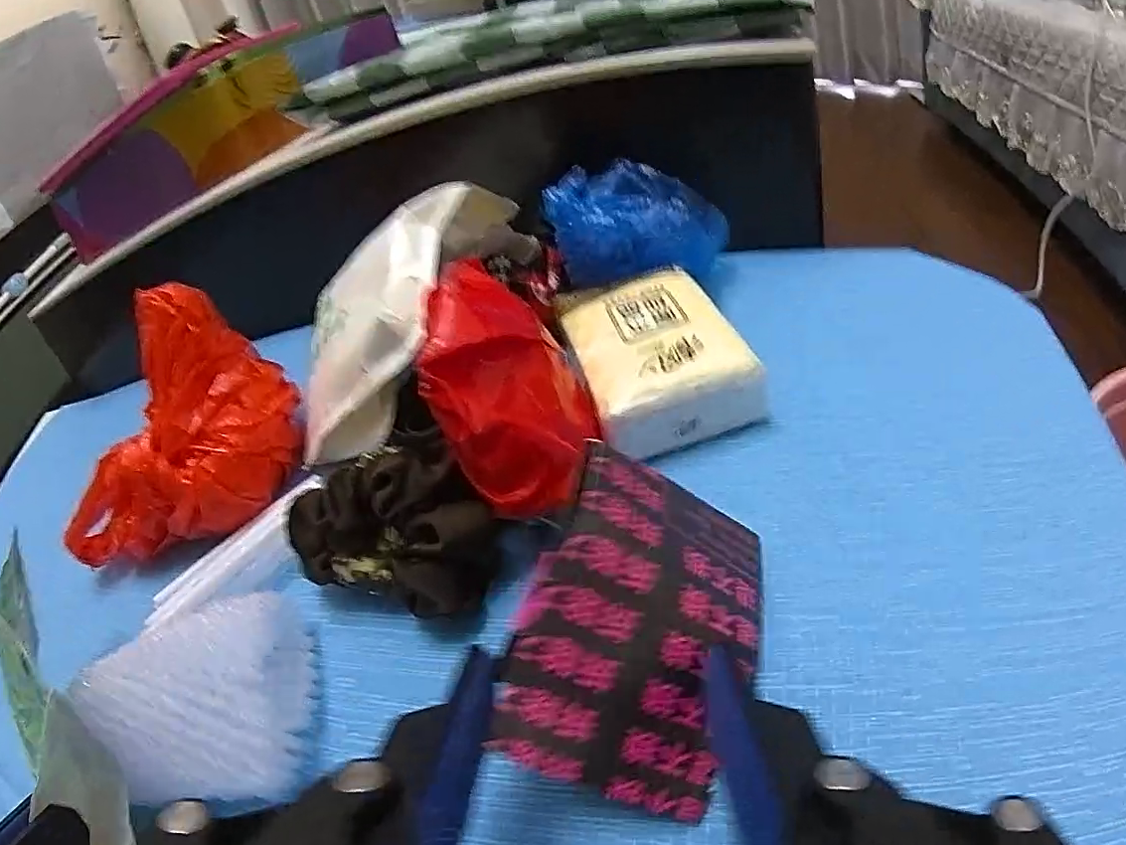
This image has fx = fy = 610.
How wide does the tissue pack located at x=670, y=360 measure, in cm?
Around 5.1 cm.
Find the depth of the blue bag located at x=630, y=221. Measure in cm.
Around 20.3 cm.
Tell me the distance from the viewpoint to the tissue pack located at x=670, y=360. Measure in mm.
Around 181 mm.
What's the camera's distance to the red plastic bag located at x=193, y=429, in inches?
Around 7.6 in.
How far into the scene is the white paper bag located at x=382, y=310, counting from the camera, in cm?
Around 17.4 cm.
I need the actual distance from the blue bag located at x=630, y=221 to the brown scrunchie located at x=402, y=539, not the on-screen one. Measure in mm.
Around 137 mm.
